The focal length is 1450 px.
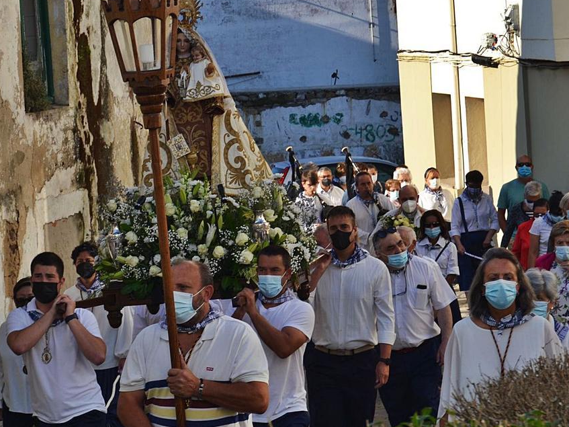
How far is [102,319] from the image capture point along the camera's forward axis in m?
10.4

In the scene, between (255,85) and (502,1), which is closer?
(502,1)

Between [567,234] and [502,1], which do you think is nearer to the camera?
[567,234]

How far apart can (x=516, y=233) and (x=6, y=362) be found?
705 centimetres

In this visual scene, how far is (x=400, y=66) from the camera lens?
30.4m

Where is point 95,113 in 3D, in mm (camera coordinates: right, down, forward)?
(-2096, -1112, 16086)

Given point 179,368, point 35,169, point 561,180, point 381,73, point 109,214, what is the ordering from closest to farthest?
point 179,368, point 109,214, point 35,169, point 561,180, point 381,73

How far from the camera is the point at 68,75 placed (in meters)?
15.3

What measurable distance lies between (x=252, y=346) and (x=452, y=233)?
11.2 m

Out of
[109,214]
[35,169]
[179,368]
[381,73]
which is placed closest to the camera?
[179,368]

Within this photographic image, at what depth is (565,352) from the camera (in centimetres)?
683

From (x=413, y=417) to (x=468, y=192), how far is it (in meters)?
12.8

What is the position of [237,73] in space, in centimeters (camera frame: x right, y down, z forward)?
(-121, -360, 3746)

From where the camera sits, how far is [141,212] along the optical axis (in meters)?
9.69

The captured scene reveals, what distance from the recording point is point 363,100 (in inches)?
1454

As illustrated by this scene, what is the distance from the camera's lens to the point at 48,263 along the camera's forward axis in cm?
886

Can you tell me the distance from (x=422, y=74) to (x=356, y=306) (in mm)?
19737

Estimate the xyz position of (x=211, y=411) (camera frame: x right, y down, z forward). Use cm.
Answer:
(-34, 92, 671)

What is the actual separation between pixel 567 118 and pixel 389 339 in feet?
38.4

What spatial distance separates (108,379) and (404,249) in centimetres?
238

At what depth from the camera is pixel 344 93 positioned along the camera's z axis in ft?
121

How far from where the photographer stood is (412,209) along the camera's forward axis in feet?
50.4

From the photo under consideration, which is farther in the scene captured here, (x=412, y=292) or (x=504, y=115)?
(x=504, y=115)
